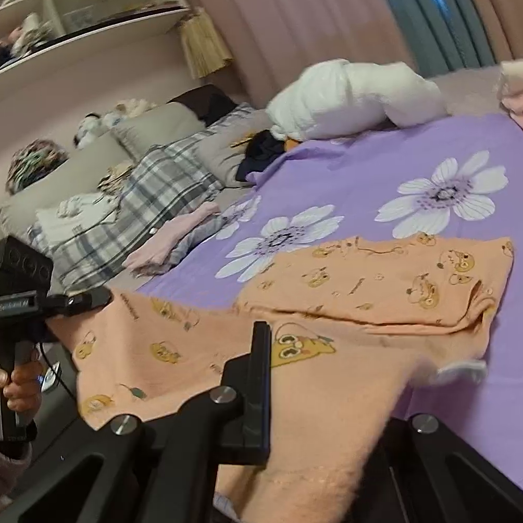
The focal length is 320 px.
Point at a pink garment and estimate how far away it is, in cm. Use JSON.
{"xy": [162, 243], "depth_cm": 78.6}
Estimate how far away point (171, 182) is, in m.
1.119
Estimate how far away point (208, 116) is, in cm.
152.2
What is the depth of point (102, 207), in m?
0.995
